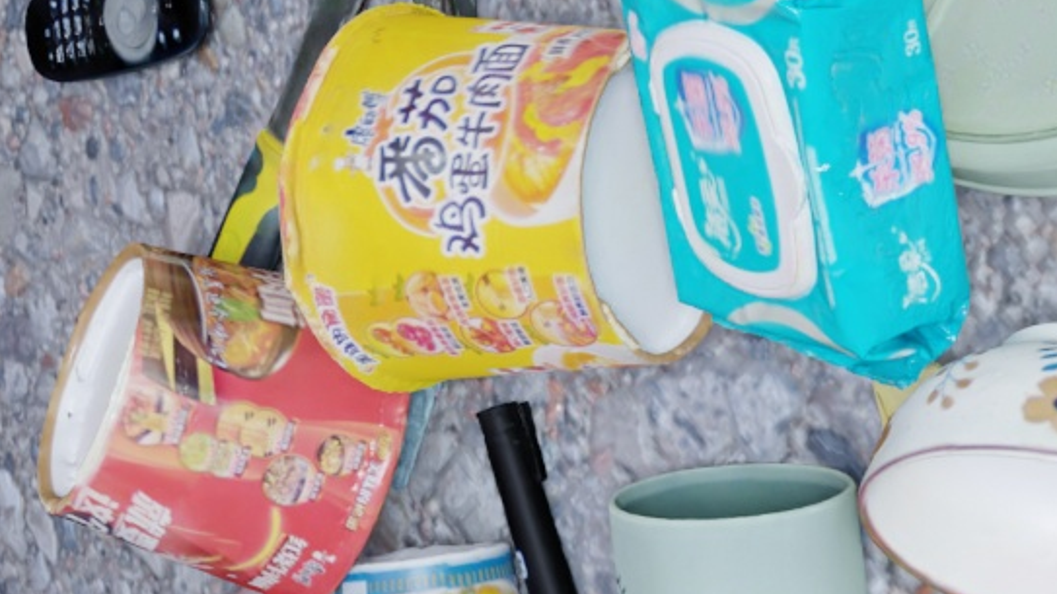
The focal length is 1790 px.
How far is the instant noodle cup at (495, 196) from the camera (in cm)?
60.7
